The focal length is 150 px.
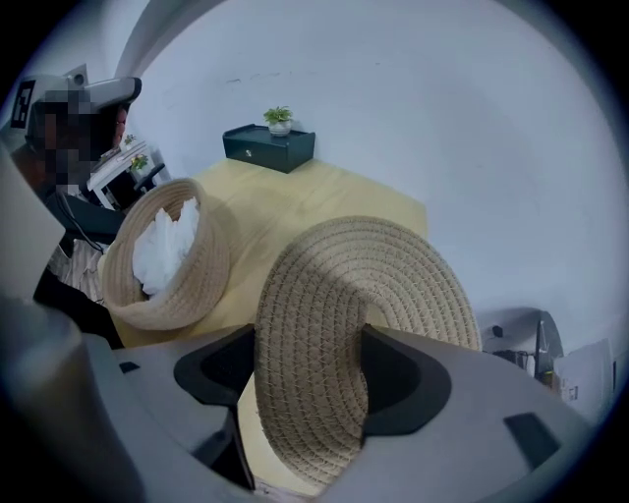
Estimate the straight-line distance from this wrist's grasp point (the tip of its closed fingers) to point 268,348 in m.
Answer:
0.036

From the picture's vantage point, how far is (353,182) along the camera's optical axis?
0.367 meters

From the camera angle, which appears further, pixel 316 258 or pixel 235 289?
pixel 235 289

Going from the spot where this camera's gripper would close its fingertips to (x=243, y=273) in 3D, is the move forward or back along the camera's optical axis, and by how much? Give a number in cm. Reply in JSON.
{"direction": "forward", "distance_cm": 8.1}

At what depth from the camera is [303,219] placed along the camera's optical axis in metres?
0.261

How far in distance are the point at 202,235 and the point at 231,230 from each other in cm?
12.7

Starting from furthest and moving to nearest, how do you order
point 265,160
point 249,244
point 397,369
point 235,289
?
point 265,160 > point 249,244 > point 235,289 > point 397,369

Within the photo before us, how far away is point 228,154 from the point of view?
37.9 centimetres

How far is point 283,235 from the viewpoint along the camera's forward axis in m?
0.233

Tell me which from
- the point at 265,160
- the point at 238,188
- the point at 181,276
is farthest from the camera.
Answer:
the point at 265,160

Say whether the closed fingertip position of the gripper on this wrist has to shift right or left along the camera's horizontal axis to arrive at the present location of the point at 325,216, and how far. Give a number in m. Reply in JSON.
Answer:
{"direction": "right", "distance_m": 0.029}

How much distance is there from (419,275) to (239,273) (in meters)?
0.200

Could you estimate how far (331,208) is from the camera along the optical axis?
290 millimetres

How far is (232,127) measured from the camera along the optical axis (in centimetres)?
42.9

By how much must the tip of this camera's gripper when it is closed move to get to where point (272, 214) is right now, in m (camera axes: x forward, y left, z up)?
(0.152, 0.068, 0.121)

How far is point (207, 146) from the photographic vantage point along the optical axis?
543 mm

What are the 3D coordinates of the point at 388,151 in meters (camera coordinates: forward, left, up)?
(0.310, -0.187, 0.253)

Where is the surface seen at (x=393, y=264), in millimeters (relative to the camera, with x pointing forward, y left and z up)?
(102, -58, -9)

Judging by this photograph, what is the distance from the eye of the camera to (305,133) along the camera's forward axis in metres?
0.363

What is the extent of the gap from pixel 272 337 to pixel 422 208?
45.0cm

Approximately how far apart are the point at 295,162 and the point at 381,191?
241 mm

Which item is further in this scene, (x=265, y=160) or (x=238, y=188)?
(x=265, y=160)

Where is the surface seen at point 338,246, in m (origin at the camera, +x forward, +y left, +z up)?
(0.104, -0.017, 0.004)

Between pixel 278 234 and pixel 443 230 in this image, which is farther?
pixel 443 230

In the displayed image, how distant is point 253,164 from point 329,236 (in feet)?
1.310

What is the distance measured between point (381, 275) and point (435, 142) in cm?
37.7

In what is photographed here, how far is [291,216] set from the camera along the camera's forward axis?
0.262 m
